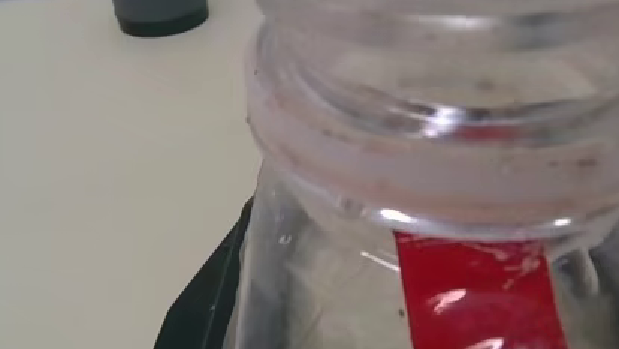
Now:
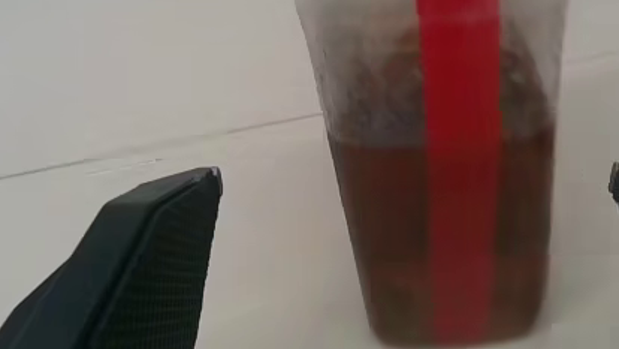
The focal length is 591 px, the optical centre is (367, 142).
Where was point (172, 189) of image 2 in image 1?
on the gripper
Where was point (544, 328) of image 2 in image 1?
out of view
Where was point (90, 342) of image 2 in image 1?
on the gripper
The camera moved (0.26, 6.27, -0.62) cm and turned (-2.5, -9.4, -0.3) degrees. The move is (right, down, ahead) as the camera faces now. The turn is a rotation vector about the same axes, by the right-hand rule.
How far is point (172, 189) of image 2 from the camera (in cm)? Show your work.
In image 1: it moves with the camera, so can't triangulate
Depth: about 8.4 cm
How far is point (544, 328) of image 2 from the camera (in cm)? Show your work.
In image 1: out of view, so can't triangulate
Depth: about 14.5 cm
